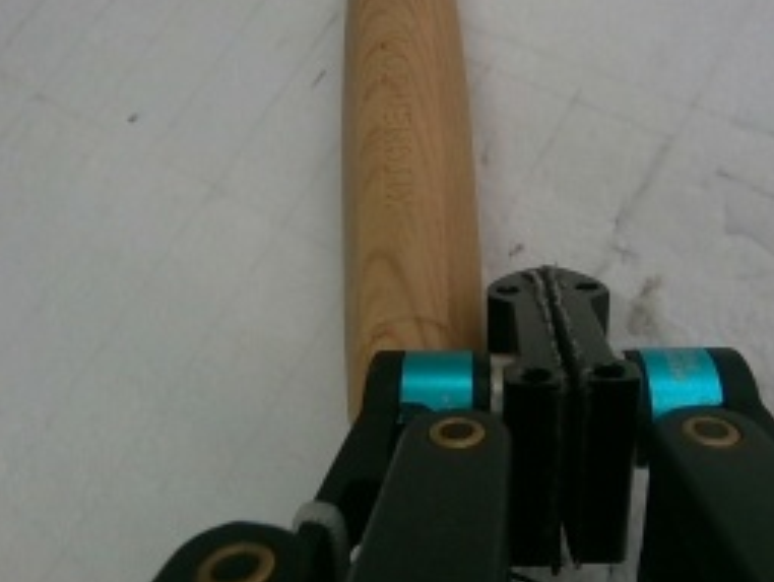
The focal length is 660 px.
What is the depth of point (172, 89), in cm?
14.7
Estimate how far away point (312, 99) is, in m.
0.139
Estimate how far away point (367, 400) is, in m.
0.080
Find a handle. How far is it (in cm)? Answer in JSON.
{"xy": [412, 248], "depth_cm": 10.6}
